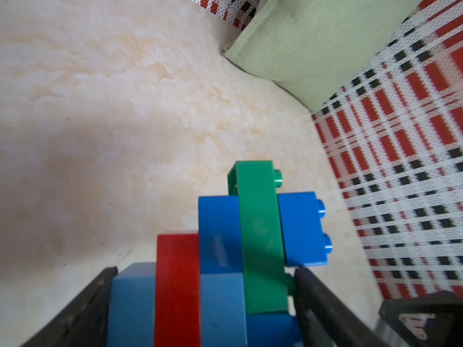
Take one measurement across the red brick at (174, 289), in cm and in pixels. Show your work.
Real span ~ 1.7 cm
Opposite edges: (155, 289), (200, 289)
Span in the image = 200 - 155 = 45 px
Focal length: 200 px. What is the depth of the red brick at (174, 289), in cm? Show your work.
Distance = focal length * real span / span in the image = 200 * 1.7 / 45 = 7.6 cm
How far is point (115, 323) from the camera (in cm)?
7.4
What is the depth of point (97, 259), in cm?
17.5
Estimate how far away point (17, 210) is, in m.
0.15
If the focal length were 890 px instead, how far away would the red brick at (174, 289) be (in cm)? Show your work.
Distance = focal length * real span / span in the image = 890 * 1.7 / 45 = 33.6 cm
